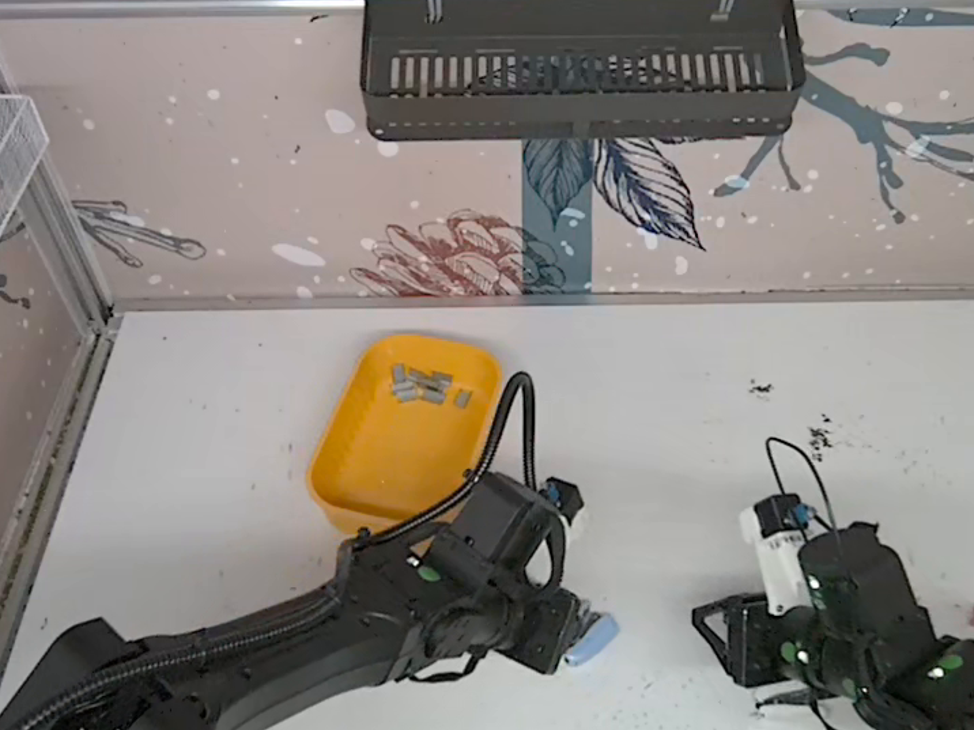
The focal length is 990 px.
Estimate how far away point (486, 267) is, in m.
1.252
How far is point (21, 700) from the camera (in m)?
0.473
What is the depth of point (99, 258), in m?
1.234
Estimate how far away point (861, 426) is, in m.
1.108
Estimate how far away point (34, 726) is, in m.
0.425
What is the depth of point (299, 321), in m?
1.255
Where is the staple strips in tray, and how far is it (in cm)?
(407, 384), 114.7 cm
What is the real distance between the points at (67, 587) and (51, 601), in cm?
2.5
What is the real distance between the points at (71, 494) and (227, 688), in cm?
67.3
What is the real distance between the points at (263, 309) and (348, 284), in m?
0.117
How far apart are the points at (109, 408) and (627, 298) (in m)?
0.646
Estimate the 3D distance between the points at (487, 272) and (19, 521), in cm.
61.4
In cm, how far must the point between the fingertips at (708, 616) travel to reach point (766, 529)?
12.5
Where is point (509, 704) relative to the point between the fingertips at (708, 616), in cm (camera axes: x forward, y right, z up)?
3.6, -17.6, -9.0
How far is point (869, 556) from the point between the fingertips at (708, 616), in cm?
23.1
